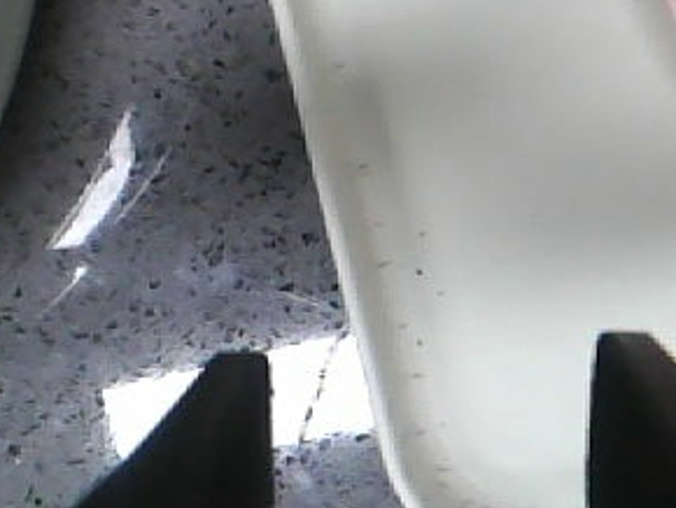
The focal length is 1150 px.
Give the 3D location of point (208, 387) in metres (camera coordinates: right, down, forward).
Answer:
(-0.011, 0.012, 0.106)

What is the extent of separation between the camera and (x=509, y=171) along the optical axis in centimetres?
22.4

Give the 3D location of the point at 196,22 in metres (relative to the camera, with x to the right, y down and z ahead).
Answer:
(-0.028, -0.046, 0.229)

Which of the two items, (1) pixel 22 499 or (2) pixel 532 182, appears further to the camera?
(1) pixel 22 499

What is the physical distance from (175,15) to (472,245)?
75 mm

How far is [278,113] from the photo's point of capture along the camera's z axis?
229mm

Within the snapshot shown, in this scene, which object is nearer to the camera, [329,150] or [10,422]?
[329,150]

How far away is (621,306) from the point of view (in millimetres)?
224

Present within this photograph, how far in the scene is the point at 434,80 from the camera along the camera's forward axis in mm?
223

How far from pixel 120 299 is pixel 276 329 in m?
0.032

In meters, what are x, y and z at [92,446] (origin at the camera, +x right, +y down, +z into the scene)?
(-0.049, 0.038, 0.242)

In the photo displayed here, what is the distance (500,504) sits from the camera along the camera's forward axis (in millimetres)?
229

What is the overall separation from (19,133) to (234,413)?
151mm

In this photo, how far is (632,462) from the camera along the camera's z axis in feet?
0.337

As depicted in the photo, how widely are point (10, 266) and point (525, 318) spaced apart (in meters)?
0.104

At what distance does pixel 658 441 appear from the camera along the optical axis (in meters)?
0.095

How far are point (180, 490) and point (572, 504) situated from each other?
0.502 ft

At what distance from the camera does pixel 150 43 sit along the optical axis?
0.756 feet

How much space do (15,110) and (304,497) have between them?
9.7 centimetres

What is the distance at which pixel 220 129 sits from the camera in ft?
0.757
